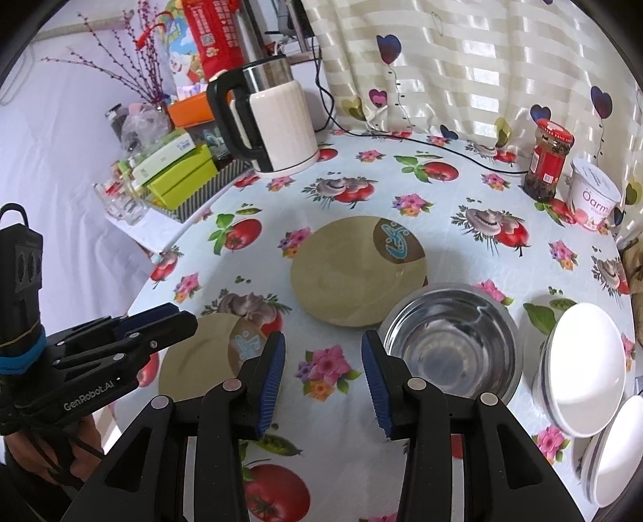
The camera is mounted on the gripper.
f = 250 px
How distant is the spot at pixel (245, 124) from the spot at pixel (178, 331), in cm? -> Best guess: 38.2 centimeters.
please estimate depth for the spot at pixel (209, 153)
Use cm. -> 46.2 centimeters or so.
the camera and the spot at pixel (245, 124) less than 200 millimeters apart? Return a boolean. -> false
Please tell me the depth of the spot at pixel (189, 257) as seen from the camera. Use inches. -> 14.7 inches, roughly.
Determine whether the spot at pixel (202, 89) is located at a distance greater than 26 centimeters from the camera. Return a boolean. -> true
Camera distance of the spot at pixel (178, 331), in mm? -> About 142 millimeters.
